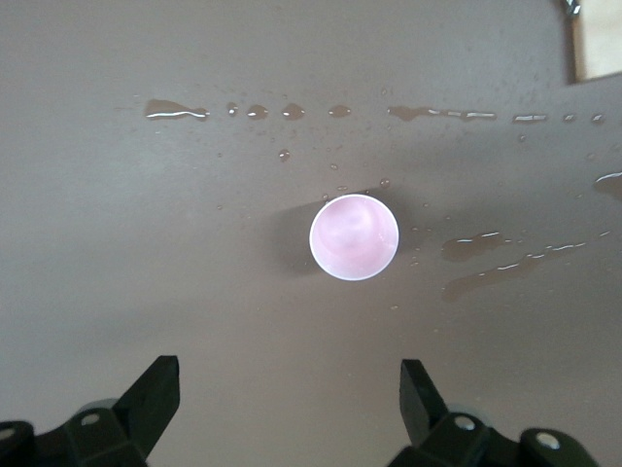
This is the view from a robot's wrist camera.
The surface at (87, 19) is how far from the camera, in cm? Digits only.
36.1
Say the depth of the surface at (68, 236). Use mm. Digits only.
407
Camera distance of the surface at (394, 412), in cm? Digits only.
45.8
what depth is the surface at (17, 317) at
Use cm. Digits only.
42.7
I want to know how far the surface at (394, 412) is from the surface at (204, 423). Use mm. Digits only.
233
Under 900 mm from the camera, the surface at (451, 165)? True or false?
true
